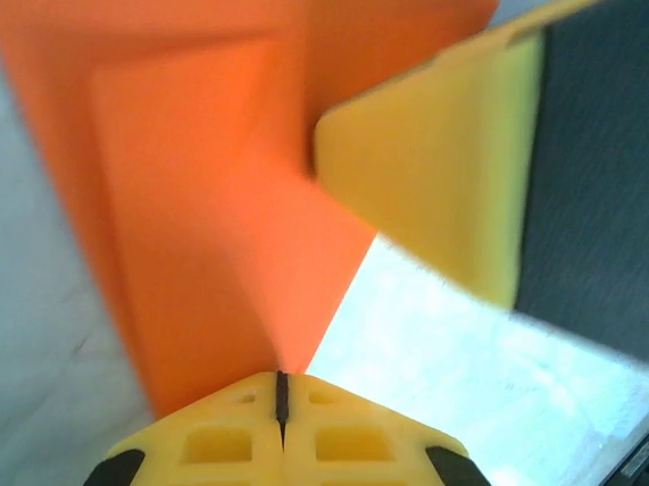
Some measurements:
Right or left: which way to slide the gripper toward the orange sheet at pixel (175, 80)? Left.
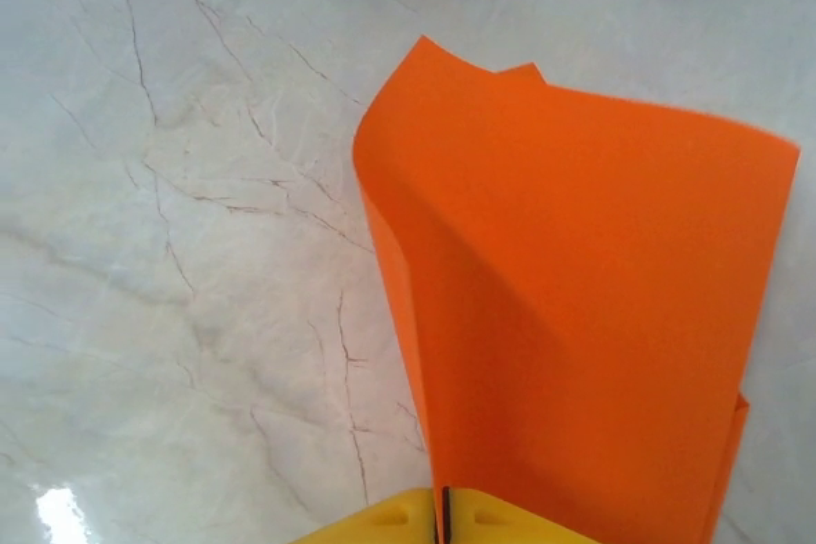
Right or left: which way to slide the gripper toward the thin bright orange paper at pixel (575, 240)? Right.
